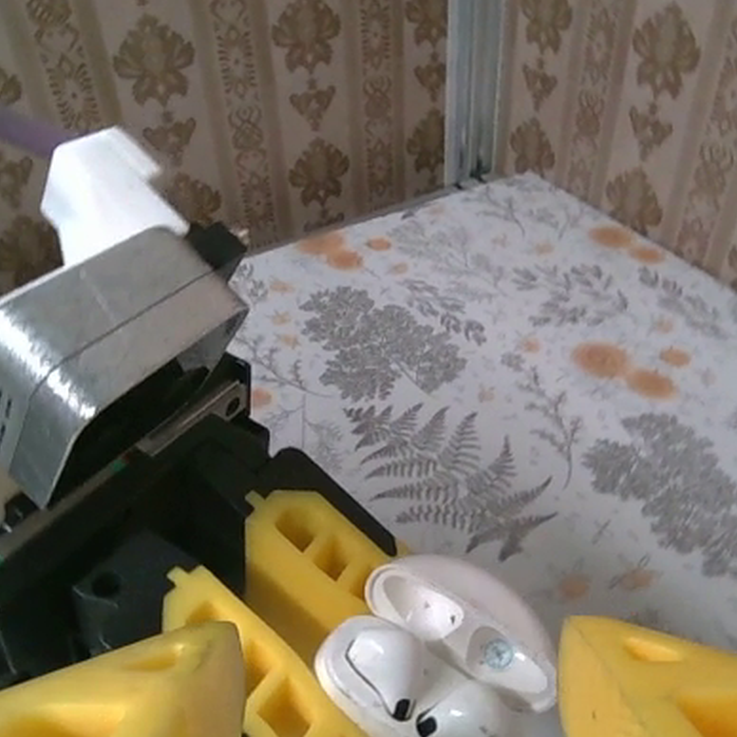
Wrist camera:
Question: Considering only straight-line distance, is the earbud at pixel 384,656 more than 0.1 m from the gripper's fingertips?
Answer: no

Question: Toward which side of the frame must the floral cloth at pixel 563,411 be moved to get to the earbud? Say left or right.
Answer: left

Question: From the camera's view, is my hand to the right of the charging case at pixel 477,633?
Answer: no

